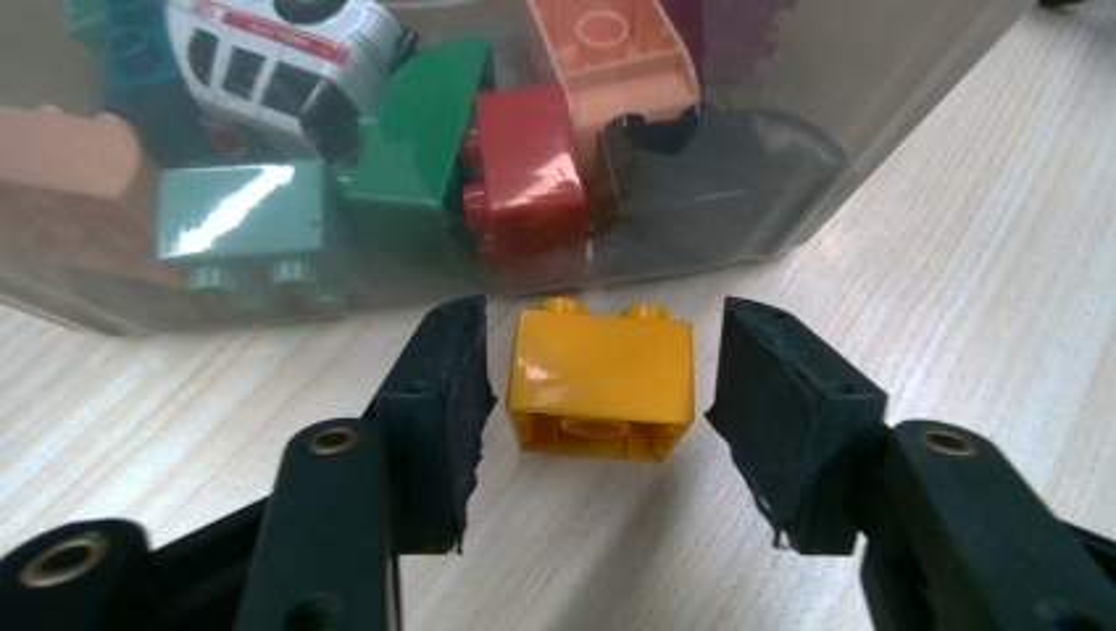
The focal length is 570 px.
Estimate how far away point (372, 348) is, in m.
0.136
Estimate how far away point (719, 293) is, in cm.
14.0
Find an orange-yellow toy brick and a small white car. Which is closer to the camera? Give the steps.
Orange-yellow toy brick: pixel (601, 366), depth ≈ 10.1 cm
Small white car: pixel (288, 61), depth ≈ 6.7 cm
Comparison: 6.7 < 10.1
Answer: small white car
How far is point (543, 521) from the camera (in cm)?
11.8
